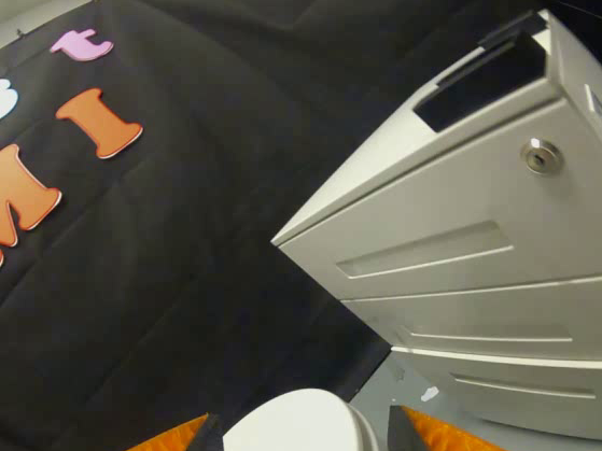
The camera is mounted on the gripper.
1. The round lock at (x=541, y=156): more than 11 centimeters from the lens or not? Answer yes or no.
Yes.
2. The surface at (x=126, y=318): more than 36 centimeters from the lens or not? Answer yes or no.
Yes.
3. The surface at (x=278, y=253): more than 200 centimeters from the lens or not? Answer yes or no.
No.
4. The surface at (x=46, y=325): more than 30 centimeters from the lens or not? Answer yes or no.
Yes.
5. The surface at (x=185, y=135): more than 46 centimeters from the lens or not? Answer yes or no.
Yes.
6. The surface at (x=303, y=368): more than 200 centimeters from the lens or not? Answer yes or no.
No.
